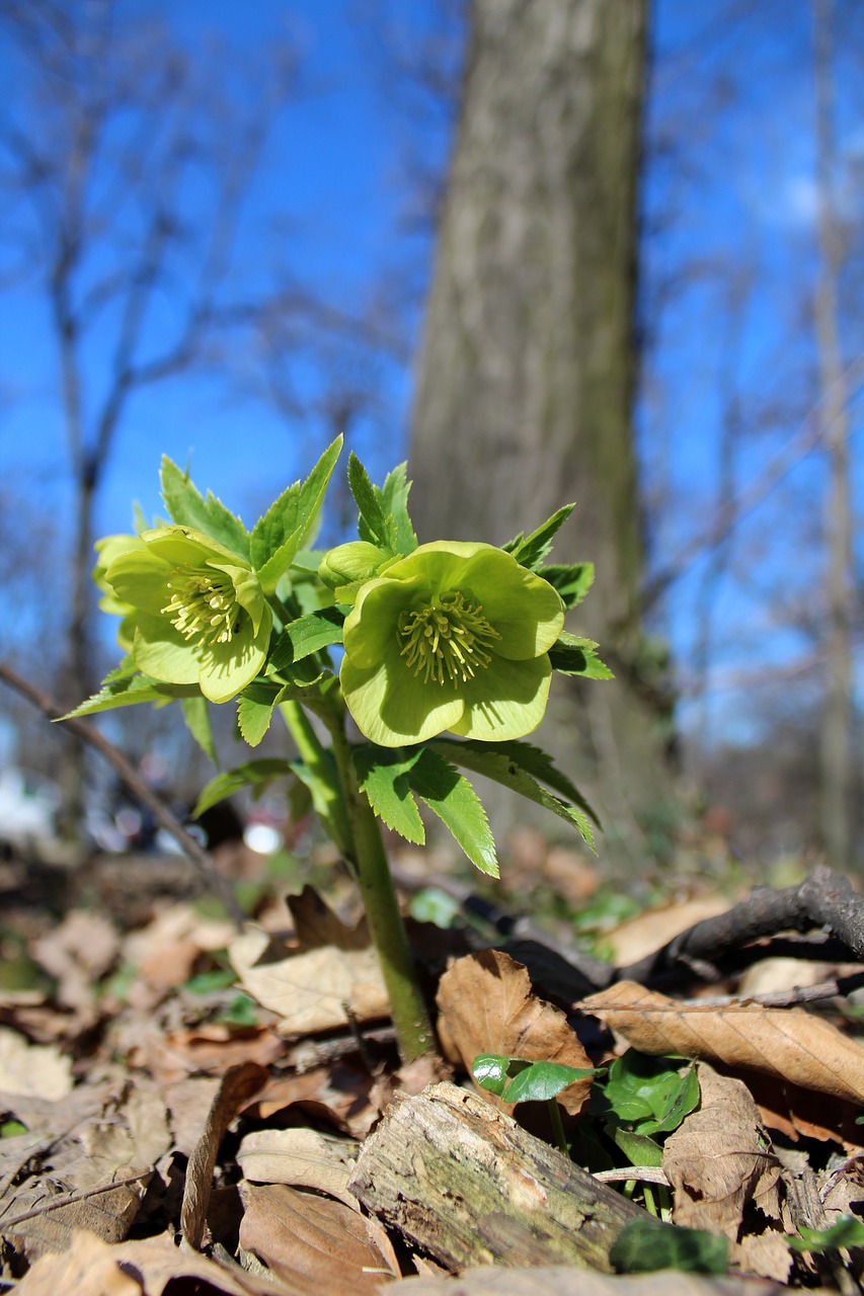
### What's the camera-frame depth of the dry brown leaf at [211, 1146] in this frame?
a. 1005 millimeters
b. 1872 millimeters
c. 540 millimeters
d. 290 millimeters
d

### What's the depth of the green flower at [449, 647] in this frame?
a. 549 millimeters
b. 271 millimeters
b

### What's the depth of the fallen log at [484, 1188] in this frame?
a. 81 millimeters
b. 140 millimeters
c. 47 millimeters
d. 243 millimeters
d

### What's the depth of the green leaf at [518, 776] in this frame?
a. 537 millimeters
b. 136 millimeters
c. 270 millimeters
c

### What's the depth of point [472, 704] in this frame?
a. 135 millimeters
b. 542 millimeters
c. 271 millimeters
c

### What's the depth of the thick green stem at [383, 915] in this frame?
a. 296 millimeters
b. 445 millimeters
a

